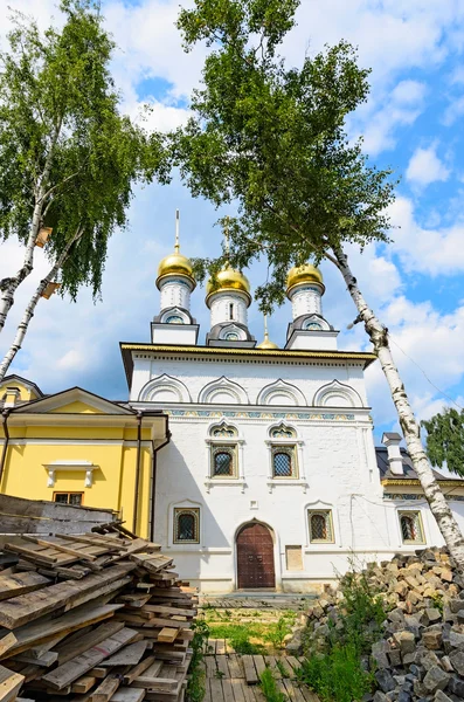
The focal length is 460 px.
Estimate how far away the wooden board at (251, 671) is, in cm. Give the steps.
Endpoints: (246, 655), (252, 684)
Real size: about 36.1 cm
Size in the image = sqrt((252 - 246)^2 + (684 - 655)^2) = 30 px
Distance from the camera = focal length * real size / size in the image = 460 * 36.1 / 30 = 553.5 cm
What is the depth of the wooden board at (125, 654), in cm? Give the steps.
Endpoints: (103, 667), (145, 640)
Real size: about 35.6 cm
Size in the image = sqrt((145 - 103)^2 + (667 - 640)^2) = 50 px
Distance from the camera = focal length * real size / size in the image = 460 * 35.6 / 50 = 327.5 cm
